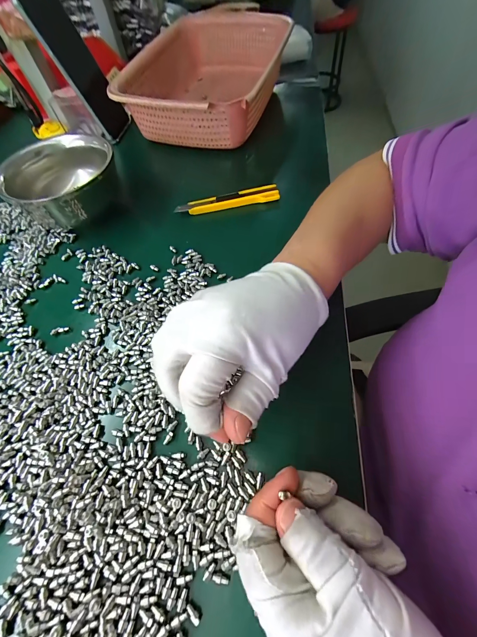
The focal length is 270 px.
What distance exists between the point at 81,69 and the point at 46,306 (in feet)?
1.221

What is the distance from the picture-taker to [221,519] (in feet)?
0.571

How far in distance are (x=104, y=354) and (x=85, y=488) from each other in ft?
0.342

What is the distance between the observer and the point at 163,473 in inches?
7.54

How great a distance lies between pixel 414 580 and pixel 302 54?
81.4 cm

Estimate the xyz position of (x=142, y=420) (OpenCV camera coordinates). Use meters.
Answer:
(-0.076, 0.081, 0.210)

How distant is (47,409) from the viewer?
21.8 cm

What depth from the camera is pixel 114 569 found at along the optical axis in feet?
0.544

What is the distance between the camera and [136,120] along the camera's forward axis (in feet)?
1.265

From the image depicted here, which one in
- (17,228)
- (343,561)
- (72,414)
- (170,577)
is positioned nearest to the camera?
(343,561)

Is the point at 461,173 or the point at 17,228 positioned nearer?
the point at 461,173

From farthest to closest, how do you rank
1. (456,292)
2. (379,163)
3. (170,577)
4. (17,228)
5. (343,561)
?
(17,228) → (379,163) → (456,292) → (170,577) → (343,561)

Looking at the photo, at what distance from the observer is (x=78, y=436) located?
208 mm

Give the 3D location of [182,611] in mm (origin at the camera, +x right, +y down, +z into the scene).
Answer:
(-33, 168, 153)

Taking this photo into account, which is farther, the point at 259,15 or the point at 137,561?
the point at 259,15

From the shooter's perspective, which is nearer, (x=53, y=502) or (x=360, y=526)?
(x=360, y=526)

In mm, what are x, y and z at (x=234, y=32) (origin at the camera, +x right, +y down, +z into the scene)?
(-6, -490, 458)

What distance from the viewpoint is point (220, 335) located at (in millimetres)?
138

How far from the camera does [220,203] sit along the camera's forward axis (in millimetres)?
328

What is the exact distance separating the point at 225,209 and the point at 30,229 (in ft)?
0.802

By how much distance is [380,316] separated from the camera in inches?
15.28

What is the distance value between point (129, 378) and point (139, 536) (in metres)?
0.110

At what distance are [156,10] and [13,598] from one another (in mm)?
892
